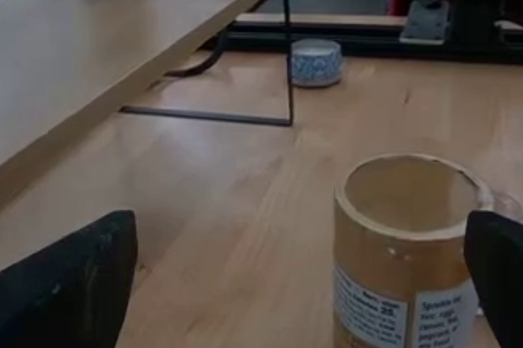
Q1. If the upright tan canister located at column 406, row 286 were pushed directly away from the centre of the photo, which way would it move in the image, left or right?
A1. Right.

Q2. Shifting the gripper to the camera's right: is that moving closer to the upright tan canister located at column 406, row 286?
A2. Yes.

